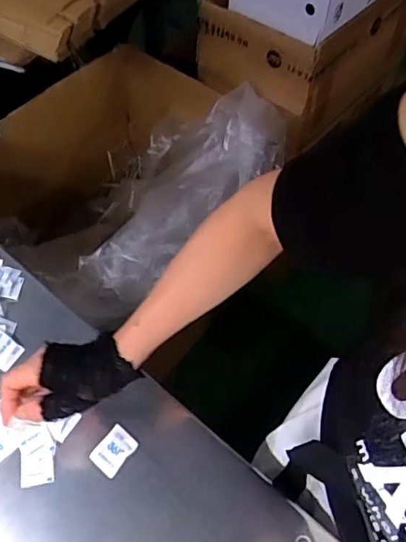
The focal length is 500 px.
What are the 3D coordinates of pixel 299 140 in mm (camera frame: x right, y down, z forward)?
(189, -260, 992)

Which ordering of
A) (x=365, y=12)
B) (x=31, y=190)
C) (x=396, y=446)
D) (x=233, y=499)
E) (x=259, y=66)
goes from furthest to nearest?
1. (x=31, y=190)
2. (x=259, y=66)
3. (x=365, y=12)
4. (x=233, y=499)
5. (x=396, y=446)

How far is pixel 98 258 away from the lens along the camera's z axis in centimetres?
82.7

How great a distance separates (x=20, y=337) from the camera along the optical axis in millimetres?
625

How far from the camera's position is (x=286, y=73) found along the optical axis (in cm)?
91.2

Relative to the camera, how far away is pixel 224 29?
95.9 centimetres

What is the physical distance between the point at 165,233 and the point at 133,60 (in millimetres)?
487

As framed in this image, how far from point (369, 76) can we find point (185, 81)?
0.396 meters

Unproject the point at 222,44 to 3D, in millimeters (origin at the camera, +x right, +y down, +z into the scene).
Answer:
(38, -444, 956)

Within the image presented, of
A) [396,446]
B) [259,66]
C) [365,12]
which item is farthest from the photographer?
[259,66]

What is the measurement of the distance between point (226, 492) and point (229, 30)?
0.797 metres

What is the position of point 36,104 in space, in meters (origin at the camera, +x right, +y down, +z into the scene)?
(-0.377, -0.377, 1.085)

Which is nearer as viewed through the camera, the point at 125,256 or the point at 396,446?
the point at 396,446

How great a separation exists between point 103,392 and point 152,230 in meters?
0.415

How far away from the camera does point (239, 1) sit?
0.909 metres

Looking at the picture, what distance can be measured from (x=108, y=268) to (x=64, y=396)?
0.376m

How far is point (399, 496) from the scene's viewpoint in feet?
0.923

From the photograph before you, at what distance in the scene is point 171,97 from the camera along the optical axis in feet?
3.946

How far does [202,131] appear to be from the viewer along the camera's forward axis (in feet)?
3.347

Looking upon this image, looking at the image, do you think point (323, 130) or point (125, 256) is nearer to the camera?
point (125, 256)

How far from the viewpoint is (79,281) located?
0.793 meters

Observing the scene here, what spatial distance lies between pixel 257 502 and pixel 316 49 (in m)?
0.711

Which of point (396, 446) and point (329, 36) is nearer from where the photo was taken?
point (396, 446)
